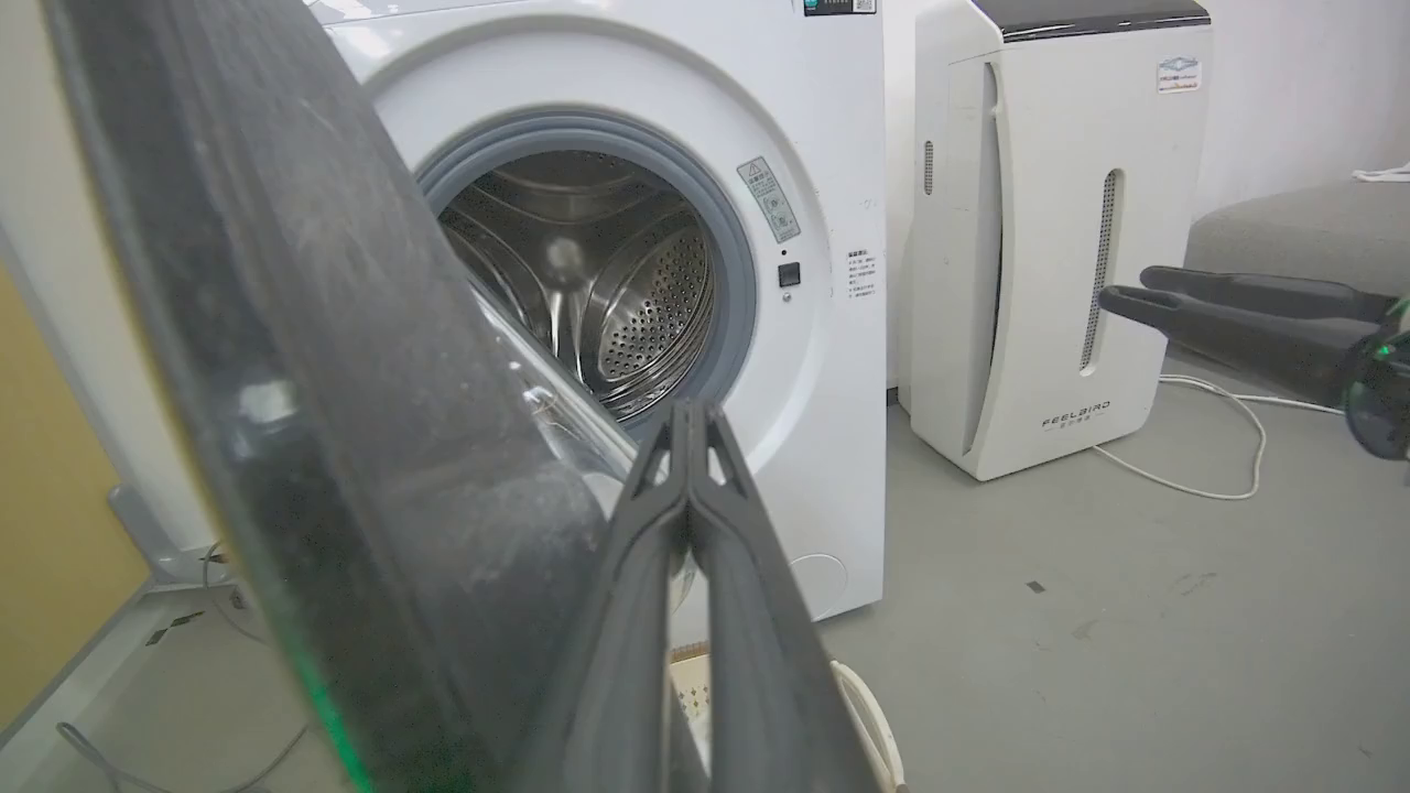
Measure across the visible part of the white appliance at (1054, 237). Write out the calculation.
True size: about 41.2 cm
Opposite edges: (913, 230), (1184, 245)
Size in pixels = sqrt((1184 - 913)^2 + (245 - 230)^2) = 271 px
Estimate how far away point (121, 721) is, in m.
0.722
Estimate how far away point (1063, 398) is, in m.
0.885
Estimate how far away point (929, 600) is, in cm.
73.7
